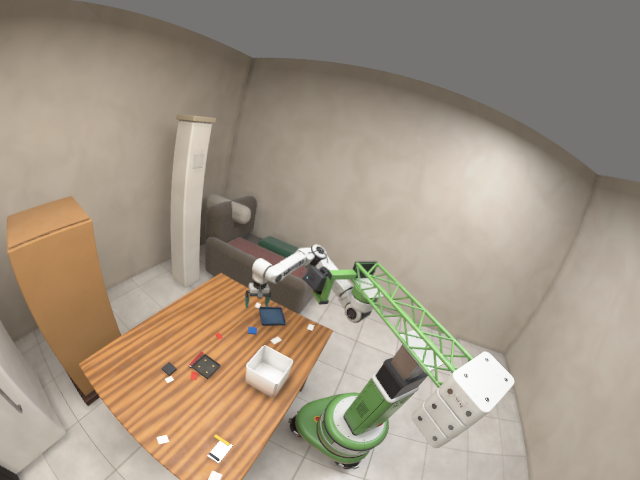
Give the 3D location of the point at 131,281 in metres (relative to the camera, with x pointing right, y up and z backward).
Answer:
(-2.106, -0.464, -2.110)

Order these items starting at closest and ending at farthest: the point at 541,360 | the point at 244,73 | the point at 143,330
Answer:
1. the point at 143,330
2. the point at 541,360
3. the point at 244,73

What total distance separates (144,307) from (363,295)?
2138 millimetres

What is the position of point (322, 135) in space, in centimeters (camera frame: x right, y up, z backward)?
(2.8, 118.1, -256.7)

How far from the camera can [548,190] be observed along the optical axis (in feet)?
5.832

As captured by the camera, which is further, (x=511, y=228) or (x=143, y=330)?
(x=511, y=228)

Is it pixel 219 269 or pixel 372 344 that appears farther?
pixel 219 269

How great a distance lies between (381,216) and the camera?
261.3 cm

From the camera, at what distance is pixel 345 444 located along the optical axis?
942 millimetres

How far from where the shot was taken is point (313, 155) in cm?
267.8

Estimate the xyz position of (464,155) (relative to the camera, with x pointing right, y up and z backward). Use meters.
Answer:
(1.485, 0.868, -2.082)

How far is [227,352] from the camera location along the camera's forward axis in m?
1.079

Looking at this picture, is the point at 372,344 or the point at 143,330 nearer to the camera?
the point at 143,330

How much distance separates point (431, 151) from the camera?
2203 mm

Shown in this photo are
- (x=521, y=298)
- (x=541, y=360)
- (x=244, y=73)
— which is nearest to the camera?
(x=541, y=360)

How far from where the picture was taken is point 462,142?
2048mm

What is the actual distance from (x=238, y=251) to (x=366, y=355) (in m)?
1.689

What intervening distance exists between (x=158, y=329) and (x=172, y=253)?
1438mm

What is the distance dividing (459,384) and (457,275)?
2277mm

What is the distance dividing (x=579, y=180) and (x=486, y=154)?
132.7 centimetres

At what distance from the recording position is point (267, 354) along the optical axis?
105.4 centimetres

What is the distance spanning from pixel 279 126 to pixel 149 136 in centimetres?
152.5

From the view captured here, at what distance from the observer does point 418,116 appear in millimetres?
2135
